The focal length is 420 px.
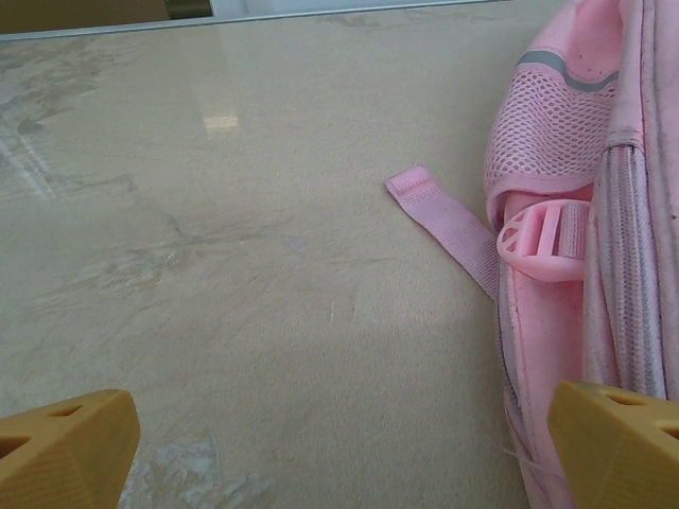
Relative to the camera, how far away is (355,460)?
14.3 centimetres

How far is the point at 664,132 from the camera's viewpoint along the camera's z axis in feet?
0.467

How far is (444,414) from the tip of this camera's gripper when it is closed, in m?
0.074

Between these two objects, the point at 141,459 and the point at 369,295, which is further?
the point at 369,295

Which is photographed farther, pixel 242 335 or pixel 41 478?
pixel 242 335

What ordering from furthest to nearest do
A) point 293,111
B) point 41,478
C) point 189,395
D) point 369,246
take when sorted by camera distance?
point 293,111, point 369,246, point 189,395, point 41,478

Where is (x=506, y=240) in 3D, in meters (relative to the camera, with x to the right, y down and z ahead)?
(0.069, -0.005, 0.167)

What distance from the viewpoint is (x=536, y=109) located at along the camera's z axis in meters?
0.190

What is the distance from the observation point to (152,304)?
0.606 feet

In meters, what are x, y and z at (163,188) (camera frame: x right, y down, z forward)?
(-0.096, -0.036, 0.231)

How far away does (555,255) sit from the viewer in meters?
0.149

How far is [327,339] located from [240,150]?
5.38 inches

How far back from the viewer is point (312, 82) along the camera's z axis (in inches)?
11.57

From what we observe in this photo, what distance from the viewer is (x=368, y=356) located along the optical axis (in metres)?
0.166

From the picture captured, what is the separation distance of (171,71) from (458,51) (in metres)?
0.219

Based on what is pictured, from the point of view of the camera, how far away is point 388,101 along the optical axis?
0.275 m

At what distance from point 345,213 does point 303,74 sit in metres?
0.142

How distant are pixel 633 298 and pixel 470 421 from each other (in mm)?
69

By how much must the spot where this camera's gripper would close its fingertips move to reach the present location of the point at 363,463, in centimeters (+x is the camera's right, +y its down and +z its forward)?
(0.9, 3.9, 4.8)

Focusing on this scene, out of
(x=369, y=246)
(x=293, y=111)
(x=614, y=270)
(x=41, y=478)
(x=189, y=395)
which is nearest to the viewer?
(x=41, y=478)

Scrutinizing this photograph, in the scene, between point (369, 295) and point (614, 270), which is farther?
point (369, 295)

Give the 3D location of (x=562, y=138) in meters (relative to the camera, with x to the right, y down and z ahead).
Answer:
(0.100, -0.050, 0.181)

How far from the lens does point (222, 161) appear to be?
0.243m

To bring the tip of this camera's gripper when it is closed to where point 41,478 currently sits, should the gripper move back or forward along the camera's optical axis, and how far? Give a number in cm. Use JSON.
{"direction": "back", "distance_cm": 2.7}

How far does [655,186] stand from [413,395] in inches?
4.24

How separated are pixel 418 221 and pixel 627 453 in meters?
0.147

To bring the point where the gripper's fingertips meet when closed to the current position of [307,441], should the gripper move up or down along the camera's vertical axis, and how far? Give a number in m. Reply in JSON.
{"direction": "down", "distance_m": 0.034}
